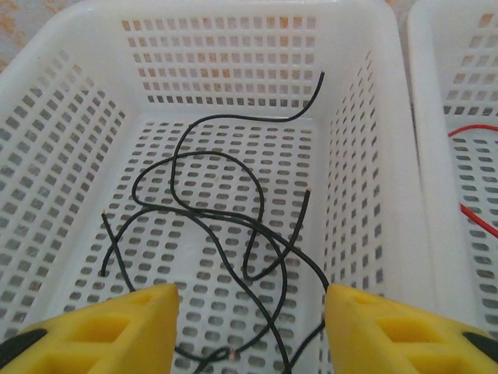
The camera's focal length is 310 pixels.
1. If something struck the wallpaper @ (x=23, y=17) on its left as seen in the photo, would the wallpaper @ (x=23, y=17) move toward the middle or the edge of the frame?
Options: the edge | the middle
the middle
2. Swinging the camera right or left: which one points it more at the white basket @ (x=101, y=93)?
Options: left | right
left
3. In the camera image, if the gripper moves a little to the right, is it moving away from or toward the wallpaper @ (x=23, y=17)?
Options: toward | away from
away from
